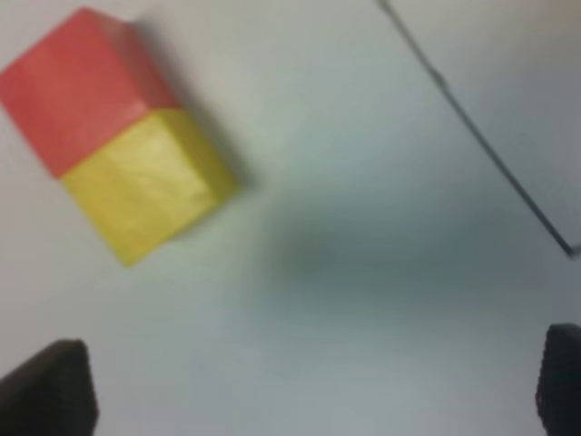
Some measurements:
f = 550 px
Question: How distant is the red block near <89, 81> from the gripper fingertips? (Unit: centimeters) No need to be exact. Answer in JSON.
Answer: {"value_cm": 11}

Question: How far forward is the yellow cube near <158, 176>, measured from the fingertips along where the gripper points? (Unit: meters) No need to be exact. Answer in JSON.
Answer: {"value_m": 0.07}

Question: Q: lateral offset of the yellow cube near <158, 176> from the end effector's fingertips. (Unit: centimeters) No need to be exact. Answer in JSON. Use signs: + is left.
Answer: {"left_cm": 4}

